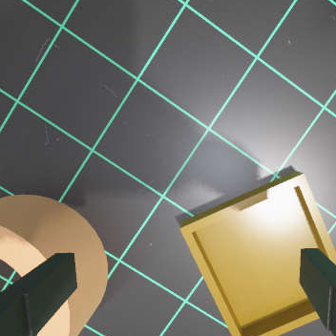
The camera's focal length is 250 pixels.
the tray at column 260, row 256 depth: 6.6 inches
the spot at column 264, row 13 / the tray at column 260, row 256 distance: 6.5 inches
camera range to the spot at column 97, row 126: 7.1 inches
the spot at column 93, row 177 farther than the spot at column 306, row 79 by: 1.3 inches
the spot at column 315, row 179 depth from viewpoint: 6.2 inches
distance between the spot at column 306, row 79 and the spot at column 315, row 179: 2.7 inches
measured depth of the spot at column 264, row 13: 6.0 inches
